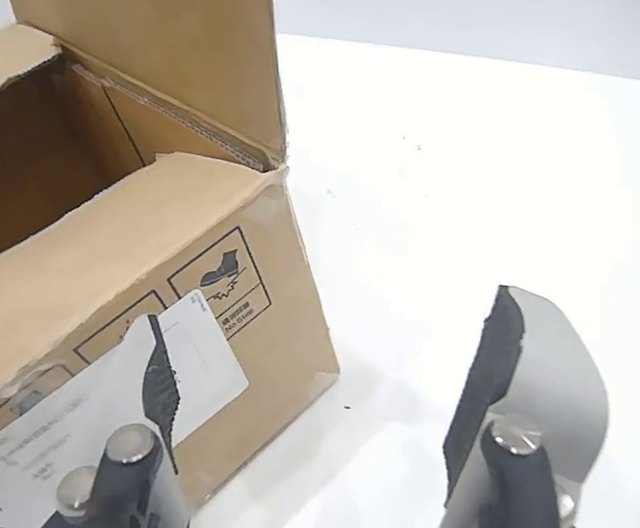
From the camera, how far is point (x=119, y=260)?
=> 17.4 cm.
is point (x=269, y=316) closer than 40 cm to the camera
Reply YES or NO.
=> YES.
What's the range from the camera to point (x=295, y=3)?
=> 229.0 cm.
Of the two, point (x=317, y=187) and point (x=85, y=493), which is closest to the camera?
=> Point (x=85, y=493).
what is distance of point (x=157, y=467) to the camera
=> 8.3 cm.
